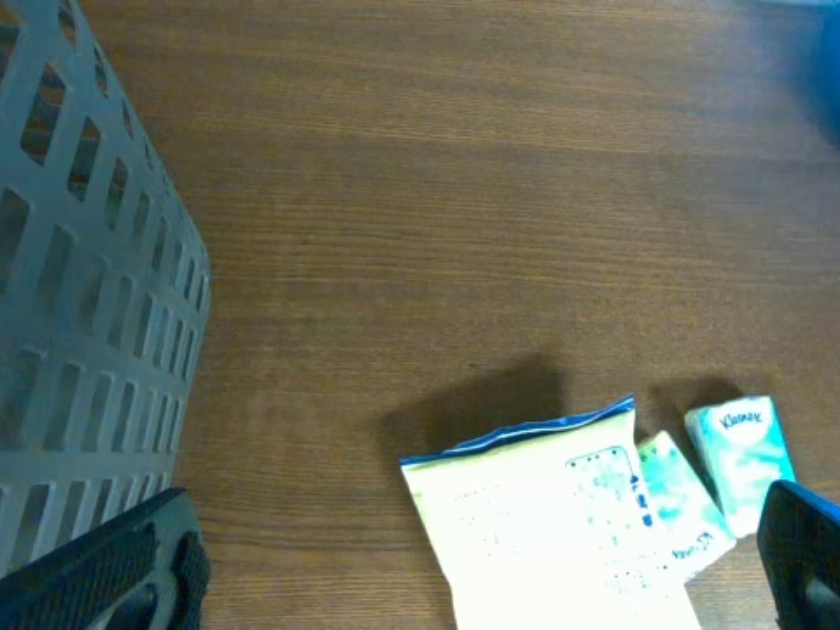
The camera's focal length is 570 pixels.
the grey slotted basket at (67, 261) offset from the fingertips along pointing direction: 10.5 cm.
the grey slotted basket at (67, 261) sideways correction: Left by 13.8 cm.
